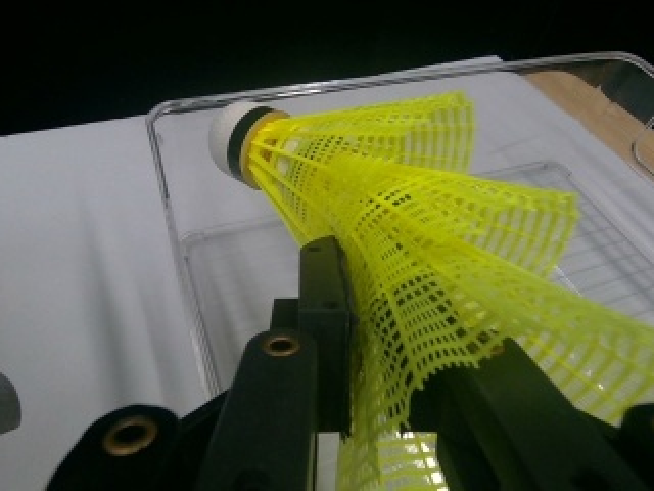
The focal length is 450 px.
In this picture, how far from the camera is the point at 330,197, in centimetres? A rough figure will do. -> 10 cm
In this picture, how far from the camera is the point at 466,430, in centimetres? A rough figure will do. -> 6 cm
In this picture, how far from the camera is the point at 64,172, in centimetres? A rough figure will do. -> 24 cm
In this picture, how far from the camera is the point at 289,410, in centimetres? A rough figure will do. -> 6 cm
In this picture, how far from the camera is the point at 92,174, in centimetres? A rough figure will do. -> 24 cm
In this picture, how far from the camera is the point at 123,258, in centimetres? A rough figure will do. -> 21 cm
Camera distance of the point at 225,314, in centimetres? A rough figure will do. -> 20 cm
